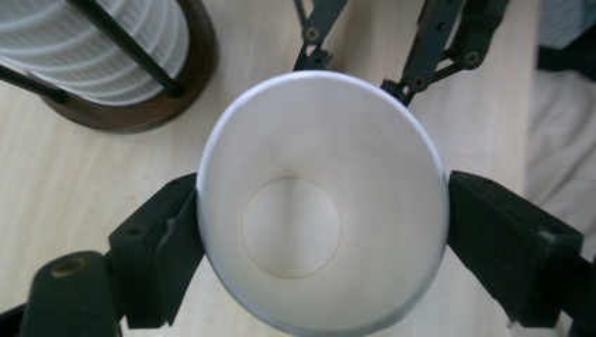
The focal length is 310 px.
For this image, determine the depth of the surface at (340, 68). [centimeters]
roughly 19.6 cm
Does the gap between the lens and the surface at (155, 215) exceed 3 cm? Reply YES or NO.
YES
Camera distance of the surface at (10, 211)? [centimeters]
roughly 17.4 cm
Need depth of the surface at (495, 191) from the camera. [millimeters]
roughly 77 mm
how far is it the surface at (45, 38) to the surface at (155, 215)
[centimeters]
roughly 8.8 cm
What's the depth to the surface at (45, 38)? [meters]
roughly 0.107 m
